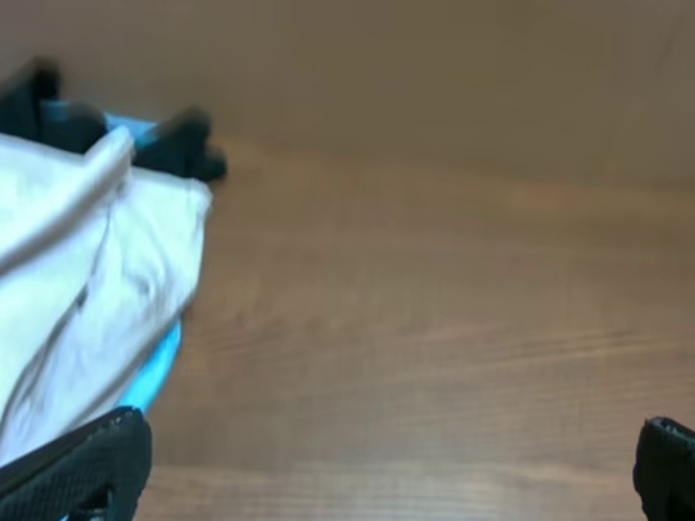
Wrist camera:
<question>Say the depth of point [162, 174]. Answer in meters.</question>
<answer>0.49 m</answer>
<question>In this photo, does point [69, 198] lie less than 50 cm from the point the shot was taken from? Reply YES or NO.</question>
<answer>YES</answer>
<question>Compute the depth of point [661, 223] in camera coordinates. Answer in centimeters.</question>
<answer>56 cm</answer>
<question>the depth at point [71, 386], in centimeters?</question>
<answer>31 cm</answer>
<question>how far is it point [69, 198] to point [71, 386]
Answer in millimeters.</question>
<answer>135 mm</answer>
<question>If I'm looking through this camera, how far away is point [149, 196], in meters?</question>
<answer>0.46 m</answer>
